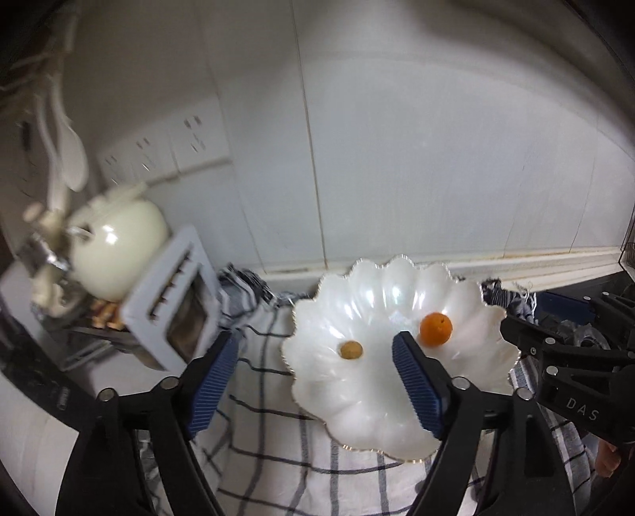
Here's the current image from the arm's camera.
Between the surface at (491, 326) and the surface at (340, 423), the one that lies farther from the camera is the surface at (491, 326).
The distance from the camera to the surface at (316, 191) is 12.5 in.
Looking through the camera, the surface at (195, 397) is about 2.7 in away.
Taking depth into account, the surface at (340, 423) and the surface at (151, 152) are 16.7 in apart.
In camera coordinates, the surface at (151, 152) has a depth of 10.6 in.
